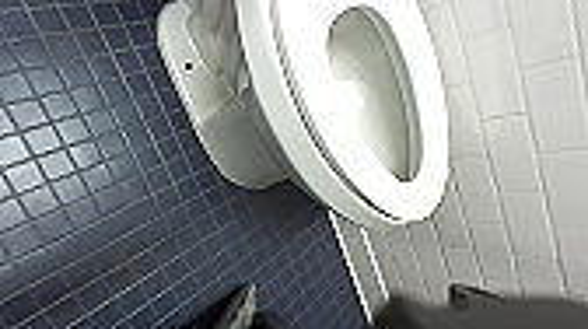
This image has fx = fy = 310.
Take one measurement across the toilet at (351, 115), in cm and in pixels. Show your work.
Real size ≈ 56.5 cm
Endpoints: (190, 115), (446, 115)
Size in pixels = 446 − 190 = 256 px
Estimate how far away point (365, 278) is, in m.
1.050
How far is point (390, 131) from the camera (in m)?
0.668
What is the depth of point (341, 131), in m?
0.437
